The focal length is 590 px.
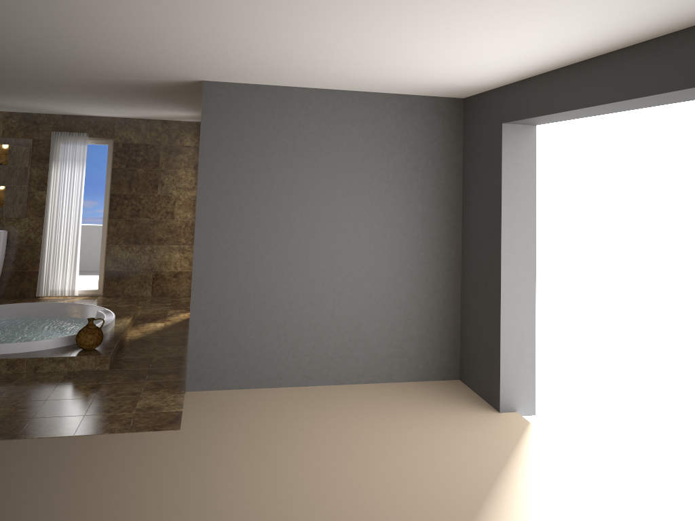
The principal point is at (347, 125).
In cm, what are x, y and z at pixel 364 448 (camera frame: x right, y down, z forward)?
(11, 207, 377)

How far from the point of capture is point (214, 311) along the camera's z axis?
187 inches

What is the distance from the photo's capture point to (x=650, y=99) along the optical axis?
3.18 m

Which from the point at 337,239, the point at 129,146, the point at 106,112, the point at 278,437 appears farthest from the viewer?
the point at 129,146

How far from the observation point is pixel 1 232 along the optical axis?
24.9 feet

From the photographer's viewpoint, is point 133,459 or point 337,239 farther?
point 337,239

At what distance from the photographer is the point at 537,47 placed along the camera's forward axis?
3.36 metres

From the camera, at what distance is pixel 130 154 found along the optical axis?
832 centimetres

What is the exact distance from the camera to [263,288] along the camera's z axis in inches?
191

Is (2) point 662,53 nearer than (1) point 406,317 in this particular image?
Yes

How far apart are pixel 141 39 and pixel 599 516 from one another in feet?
11.9

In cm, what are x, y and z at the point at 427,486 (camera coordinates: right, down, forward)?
(46, 204, 332)

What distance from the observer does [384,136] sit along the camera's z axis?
5196mm

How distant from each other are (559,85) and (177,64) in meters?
2.65

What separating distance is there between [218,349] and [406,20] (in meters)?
3.25

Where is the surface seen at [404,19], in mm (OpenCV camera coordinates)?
(277, -520, 2868)

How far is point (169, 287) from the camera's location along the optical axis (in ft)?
27.2

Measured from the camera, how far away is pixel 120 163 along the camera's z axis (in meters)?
8.28

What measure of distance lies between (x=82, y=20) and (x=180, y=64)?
3.79 feet

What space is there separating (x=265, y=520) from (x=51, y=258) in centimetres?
617

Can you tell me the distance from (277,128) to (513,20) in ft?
8.63

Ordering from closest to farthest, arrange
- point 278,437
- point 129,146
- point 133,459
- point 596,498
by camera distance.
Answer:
point 596,498 < point 133,459 < point 278,437 < point 129,146
